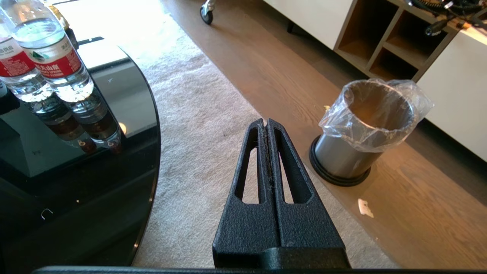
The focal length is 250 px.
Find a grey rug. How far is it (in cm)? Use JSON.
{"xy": [207, 114], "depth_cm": 103.8}
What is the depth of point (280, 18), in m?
1.533
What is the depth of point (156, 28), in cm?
137.9
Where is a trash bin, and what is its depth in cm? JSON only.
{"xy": [377, 110], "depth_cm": 78.9}
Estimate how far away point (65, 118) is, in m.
0.444
